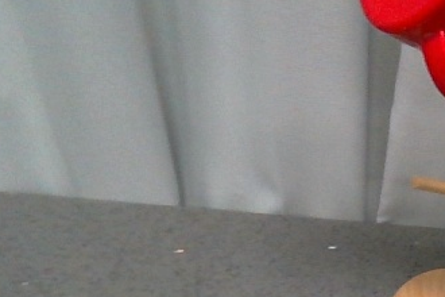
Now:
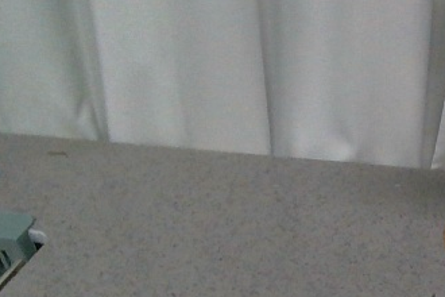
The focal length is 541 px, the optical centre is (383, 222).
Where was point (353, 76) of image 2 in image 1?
[273, 113]
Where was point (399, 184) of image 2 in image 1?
[335, 245]
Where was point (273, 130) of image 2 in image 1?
[180, 176]
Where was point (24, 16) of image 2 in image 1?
out of view
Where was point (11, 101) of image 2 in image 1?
out of view
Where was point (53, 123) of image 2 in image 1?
out of view
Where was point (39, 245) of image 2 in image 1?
out of view
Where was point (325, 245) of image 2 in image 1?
out of view
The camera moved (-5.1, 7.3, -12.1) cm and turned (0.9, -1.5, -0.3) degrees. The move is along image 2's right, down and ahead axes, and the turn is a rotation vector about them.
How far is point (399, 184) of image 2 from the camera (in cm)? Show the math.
In image 1: (335, 245)
Lens distortion: small
Without the rotation = (335, 245) rotated by (-0.9, 1.5, 0.3) degrees = (349, 253)
Shift in y = 253 - 184 = 69 px
Pixels from centre = 253 - 222 = 31 px
Depth = (focal length * move down - pixels from centre * move ahead) / shift = (541 * 7.3 - 31 * (-12.1)) / 69 = (3949.3 - (-375.1)) / 69 = 4324.4 / 69 = 62.7 cm
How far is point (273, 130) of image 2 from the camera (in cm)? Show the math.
In image 1: (180, 176)
Lens distortion: small
Without the rotation = (180, 176) rotated by (-0.9, 1.5, 0.3) degrees = (196, 184)
Shift in x = 196 - 273 = -77 px
Pixels from centre = 196 - 383 = -187 px
Depth = (focal length * move right - pixels from centre * move ahead) / shift = (541 * (-5.1) - (-187) * (-12.1)) / (-77) = (-2759.1 - 2262.7) / (-77) = -5021.8 / (-77) = 65.2 cm
